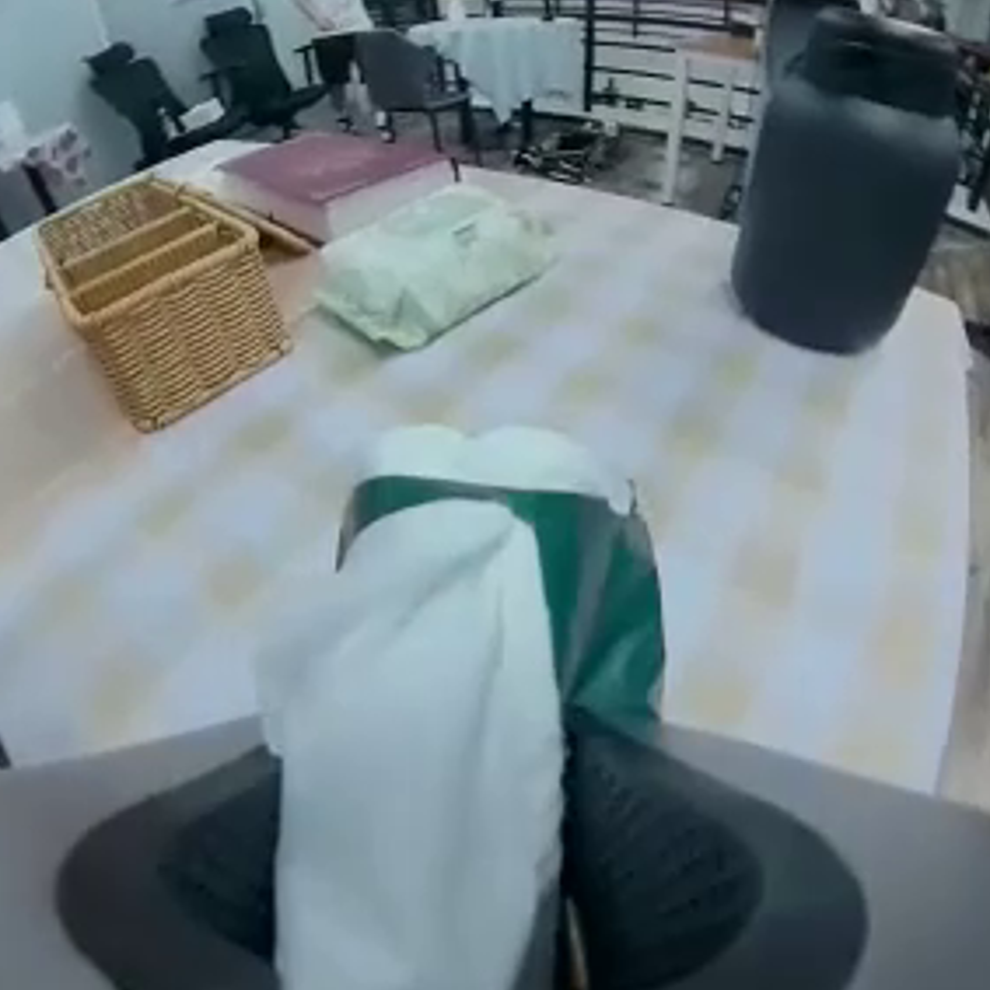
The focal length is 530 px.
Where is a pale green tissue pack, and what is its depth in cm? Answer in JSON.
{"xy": [453, 250], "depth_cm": 33.9}
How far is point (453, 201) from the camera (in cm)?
37.9
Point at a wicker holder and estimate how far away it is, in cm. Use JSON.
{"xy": [166, 299], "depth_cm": 27.9}
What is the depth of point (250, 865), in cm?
6.2
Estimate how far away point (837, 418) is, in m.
0.29
